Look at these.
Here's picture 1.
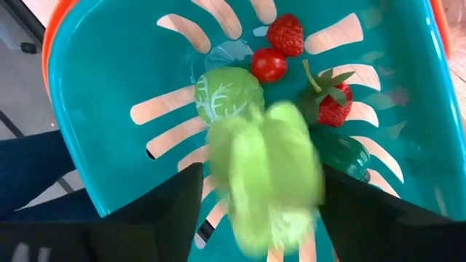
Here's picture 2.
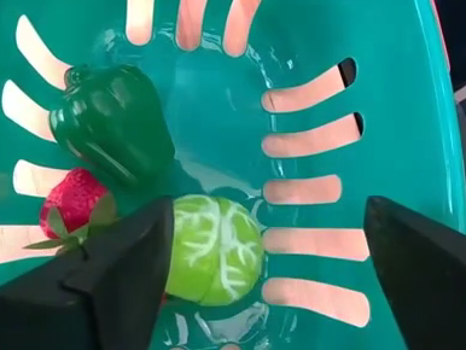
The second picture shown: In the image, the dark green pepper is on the left.
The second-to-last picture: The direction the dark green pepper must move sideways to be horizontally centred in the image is left.
